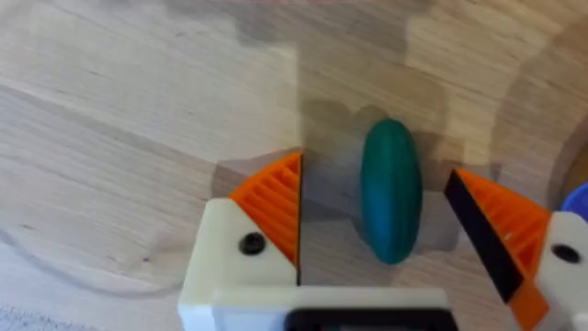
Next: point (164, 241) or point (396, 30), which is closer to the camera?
Point (396, 30).
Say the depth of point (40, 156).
About 17.9cm.
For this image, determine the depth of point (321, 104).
About 18.4cm.
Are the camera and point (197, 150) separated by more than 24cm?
No.
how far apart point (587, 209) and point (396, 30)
About 15.8cm.
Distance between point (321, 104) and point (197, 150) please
About 7.3cm.
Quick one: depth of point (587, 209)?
About 20.0cm.
